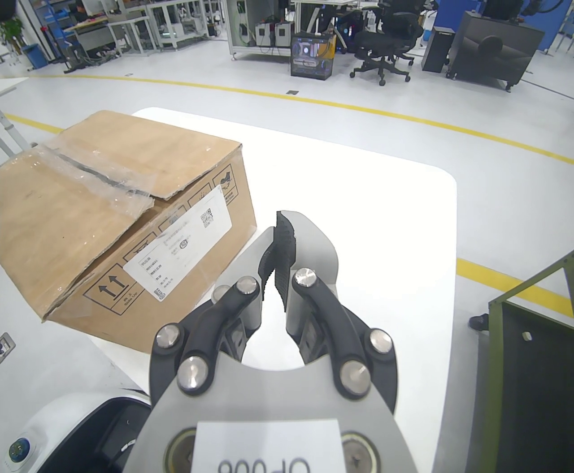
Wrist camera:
Guess the length of the white label at pixel 160,266. Round it. -> about 5 inches
How far is the small black-and-white code sticker at pixel 206,217 from where the picture was taken? Round it. -> about 10 inches
So how far away from us is the white label at pixel 160,266 in this picture? Round it. -> about 9 inches
